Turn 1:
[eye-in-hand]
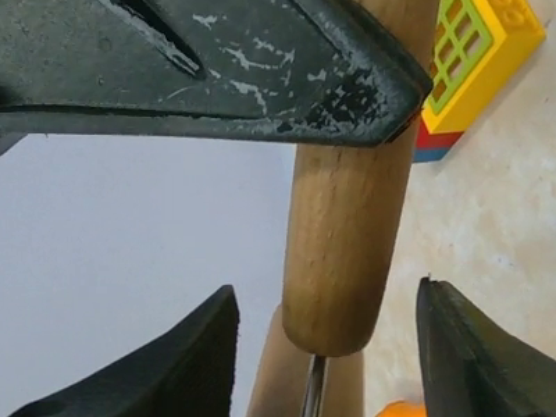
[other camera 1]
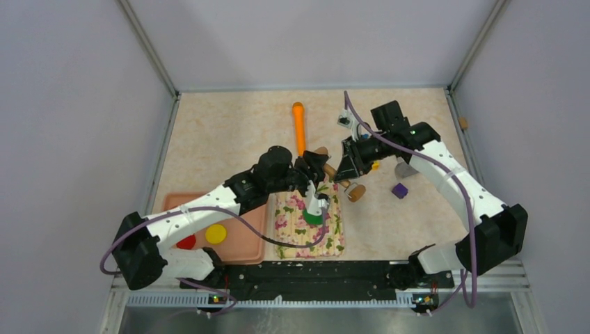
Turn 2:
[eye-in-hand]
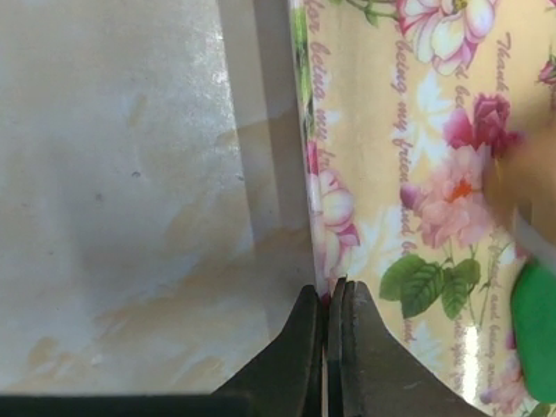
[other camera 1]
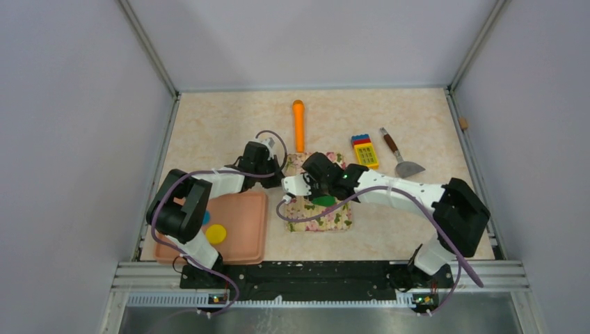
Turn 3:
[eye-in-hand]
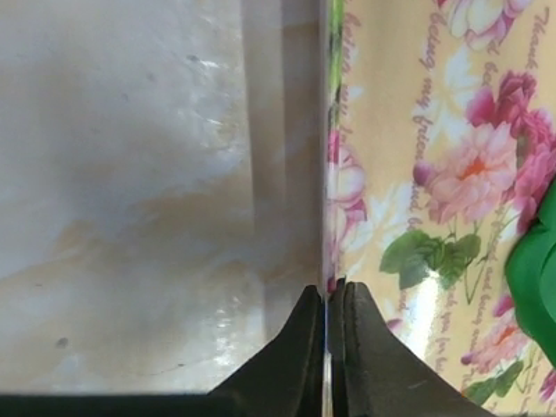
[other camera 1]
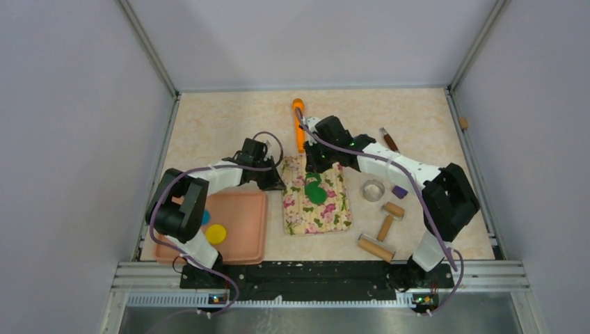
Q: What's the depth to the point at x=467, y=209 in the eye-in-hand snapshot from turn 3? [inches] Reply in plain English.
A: Maybe 6.5 inches.
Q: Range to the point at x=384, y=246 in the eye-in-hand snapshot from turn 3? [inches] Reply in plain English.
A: 6.2 inches or so.
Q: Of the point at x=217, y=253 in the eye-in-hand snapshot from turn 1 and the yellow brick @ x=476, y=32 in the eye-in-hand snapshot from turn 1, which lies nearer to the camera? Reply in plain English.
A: The yellow brick @ x=476, y=32 in the eye-in-hand snapshot from turn 1, by the look of it.
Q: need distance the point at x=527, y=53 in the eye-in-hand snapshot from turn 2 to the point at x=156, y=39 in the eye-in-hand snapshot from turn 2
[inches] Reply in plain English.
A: Straight line: 4.0 inches.
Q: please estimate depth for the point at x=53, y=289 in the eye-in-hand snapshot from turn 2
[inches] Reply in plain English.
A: It's about 4.8 inches away.
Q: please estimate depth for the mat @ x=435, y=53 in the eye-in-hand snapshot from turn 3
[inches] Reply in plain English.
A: Somewhere near 5.3 inches.
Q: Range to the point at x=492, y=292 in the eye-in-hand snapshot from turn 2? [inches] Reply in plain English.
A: The camera is 7.2 inches from the point at x=492, y=292 in the eye-in-hand snapshot from turn 2.
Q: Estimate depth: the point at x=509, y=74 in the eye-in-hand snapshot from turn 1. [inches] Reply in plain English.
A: Depth: 14.6 inches.
